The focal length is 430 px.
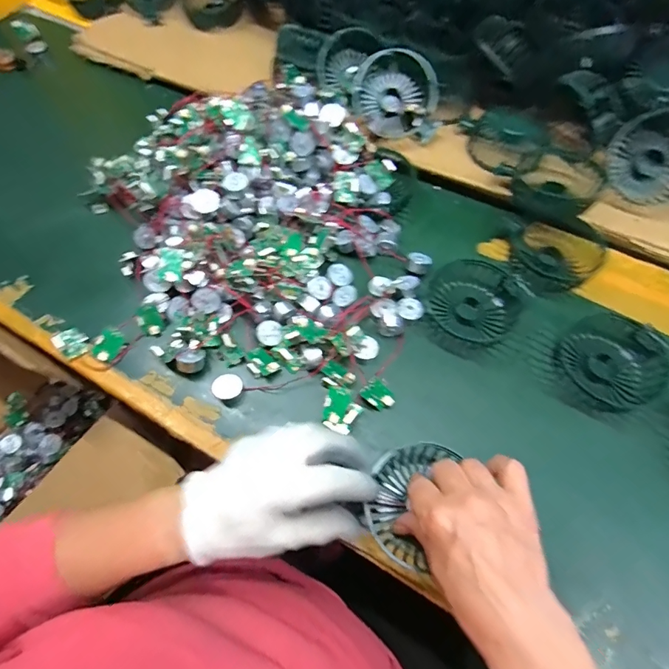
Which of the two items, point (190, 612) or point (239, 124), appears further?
point (239, 124)

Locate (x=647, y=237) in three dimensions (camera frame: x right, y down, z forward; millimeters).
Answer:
(327, -101, 445)

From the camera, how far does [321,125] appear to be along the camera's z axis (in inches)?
17.59

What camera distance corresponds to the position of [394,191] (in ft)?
1.540

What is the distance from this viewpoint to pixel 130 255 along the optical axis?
0.425m

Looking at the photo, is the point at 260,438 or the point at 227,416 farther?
the point at 227,416

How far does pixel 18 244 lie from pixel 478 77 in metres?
0.585

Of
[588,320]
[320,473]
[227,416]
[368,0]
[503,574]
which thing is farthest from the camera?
[368,0]

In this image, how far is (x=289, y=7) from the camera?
0.642 metres

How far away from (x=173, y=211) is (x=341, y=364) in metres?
0.234

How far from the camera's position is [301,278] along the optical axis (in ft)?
1.366

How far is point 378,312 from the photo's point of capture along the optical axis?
15.88 inches

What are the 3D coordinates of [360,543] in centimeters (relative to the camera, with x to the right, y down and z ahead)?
(2.0, 16.0, 32.8)

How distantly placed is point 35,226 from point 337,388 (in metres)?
0.400

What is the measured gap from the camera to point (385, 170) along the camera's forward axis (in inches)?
18.32

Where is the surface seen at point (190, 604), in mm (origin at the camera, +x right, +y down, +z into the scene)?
(-101, 190, 300)

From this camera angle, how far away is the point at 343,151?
477 millimetres

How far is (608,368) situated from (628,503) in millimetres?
122

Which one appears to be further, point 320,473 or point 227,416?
point 227,416

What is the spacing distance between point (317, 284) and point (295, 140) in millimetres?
150

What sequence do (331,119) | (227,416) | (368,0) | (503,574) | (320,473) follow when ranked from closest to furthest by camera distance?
1. (503,574)
2. (320,473)
3. (227,416)
4. (331,119)
5. (368,0)

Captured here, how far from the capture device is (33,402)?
651mm

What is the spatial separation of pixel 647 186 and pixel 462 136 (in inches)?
8.06
